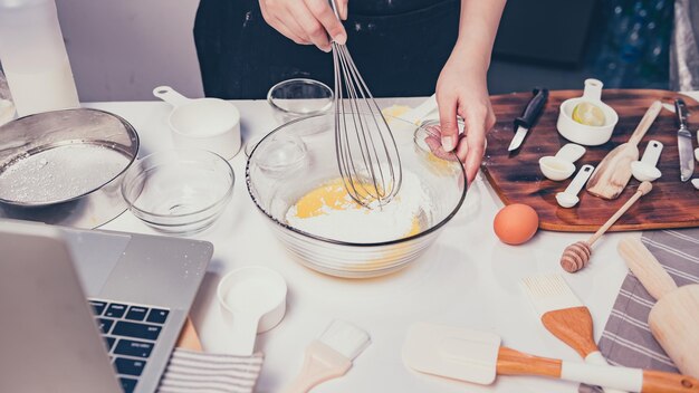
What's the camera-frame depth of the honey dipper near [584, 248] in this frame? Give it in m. About 1.014 m from the camera.
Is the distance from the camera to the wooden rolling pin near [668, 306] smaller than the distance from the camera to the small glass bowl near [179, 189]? yep
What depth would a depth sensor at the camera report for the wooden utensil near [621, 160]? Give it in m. The camera is 1.136 m from the wooden utensil near [621, 160].
